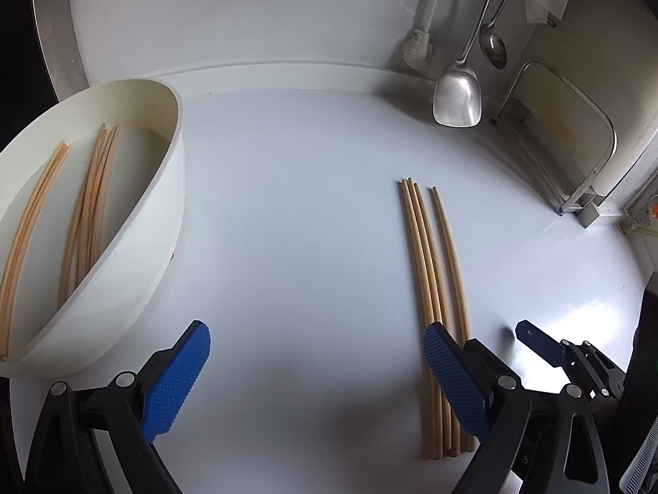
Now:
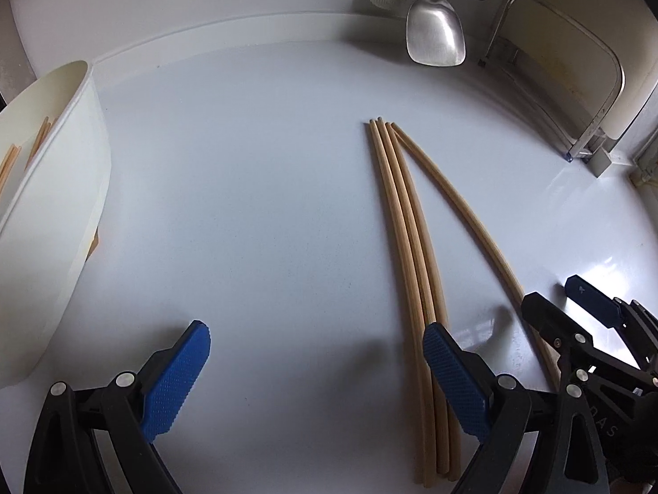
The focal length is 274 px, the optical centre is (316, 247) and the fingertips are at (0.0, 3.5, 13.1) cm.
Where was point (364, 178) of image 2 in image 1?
[395, 231]
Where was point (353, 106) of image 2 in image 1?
[388, 164]
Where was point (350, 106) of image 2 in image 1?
[385, 165]
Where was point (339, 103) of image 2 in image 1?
[377, 161]
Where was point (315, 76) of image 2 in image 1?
[357, 131]
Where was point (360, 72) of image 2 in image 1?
[393, 130]
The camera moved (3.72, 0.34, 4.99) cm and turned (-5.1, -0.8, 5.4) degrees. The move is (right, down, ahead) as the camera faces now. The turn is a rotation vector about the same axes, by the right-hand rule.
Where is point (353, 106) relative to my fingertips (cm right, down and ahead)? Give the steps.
In image 1: (388, 164)
Lens distortion: noticeable, but triangulation still works here
With the camera's turn undone = (388, 164) rotated by (5.1, 0.8, -5.4) degrees = (385, 129)
Disparity in x = 385 - 353 = 32 px
Pixels from centre = 385 - 316 = 69 px
Depth = (focal length · move right - pixels from centre · move ahead) / disparity = (274 · 3.72 - 69 · 4.99) / 32 = (1019.28 - 344.31) / 32 = 674.97 / 32 = 21.1 cm
Right of the camera ≈ 3.2 cm
Down from the camera ≈ -12.1 cm
From the fingertips = (right, down, depth) - fingertips = (3.2, -12.1, 21.1) - (0.0, 3.5, 13.1) = (3.2, -15.6, 8.0) cm
Is that point where the fingertips would close? no
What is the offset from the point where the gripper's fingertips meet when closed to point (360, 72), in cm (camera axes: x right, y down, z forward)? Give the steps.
In image 1: (393, 130)
Lens distortion: noticeable, but triangulation still works here
With the camera's turn undone = (393, 130) rotated by (5.1, 0.8, -5.4) degrees = (388, 92)
Disparity in x = 388 - 360 = 28 px
Pixels from centre = 388 - 316 = 72 px
Depth = (focal length · move right - pixels from centre · move ahead) / disparity = (274 · 3.72 - 72 · 4.99) / 28 = (1019.28 - 359.28) / 28 = 660 / 28 = 23.6 cm
Right of the camera ≈ 4.6 cm
Down from the camera ≈ -17.9 cm
From the fingertips = (right, down, depth) - fingertips = (4.6, -17.9, 23.6) - (0.0, 3.5, 13.1) = (4.6, -21.4, 10.5) cm
Is that point where the fingertips would close? no
